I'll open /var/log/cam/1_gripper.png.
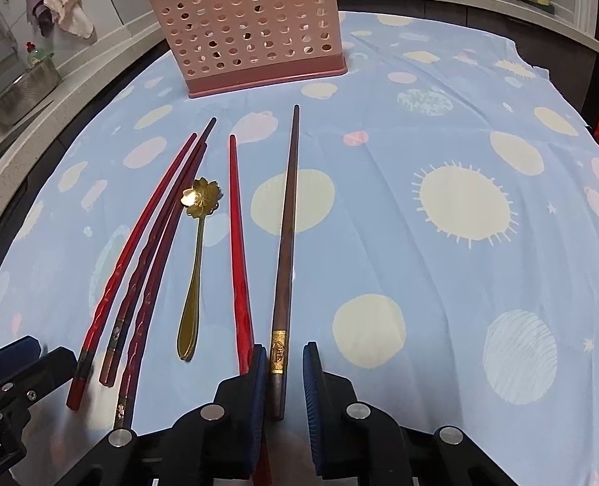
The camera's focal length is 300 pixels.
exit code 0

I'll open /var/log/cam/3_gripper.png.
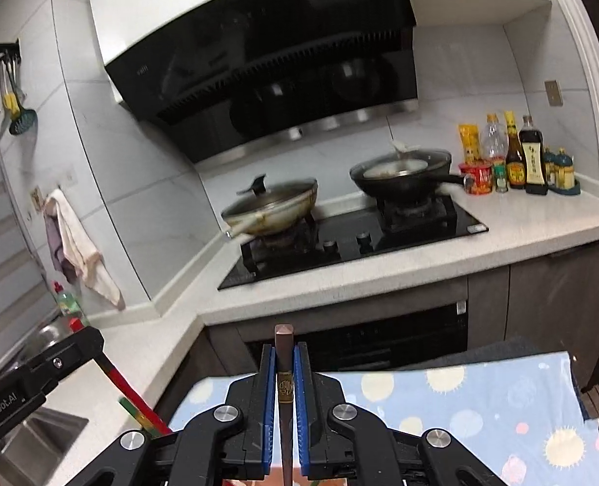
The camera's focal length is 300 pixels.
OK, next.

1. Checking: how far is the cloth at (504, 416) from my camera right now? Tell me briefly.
Looks like 294 millimeters.
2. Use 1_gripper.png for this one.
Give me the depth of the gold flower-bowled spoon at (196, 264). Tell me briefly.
About 168 millimeters from the camera.
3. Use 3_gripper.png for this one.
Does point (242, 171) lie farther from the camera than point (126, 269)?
yes
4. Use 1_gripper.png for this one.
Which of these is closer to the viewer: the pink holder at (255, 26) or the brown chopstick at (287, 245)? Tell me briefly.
The closer one is the brown chopstick.
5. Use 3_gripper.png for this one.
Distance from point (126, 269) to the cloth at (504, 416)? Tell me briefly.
roughly 906 millimeters
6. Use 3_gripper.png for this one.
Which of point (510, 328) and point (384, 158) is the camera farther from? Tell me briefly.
That would be point (384, 158).
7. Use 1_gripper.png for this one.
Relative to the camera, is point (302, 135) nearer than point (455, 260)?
no
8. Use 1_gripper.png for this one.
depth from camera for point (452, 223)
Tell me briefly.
157 millimeters.
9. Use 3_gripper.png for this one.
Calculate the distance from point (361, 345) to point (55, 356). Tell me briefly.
~720 millimeters
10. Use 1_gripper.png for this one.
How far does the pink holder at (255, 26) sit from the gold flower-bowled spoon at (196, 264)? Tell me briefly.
~246 millimeters
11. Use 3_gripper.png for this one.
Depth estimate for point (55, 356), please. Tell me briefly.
108 millimeters or so.
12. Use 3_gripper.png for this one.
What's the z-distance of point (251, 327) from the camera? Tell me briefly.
Looks like 754 millimeters.
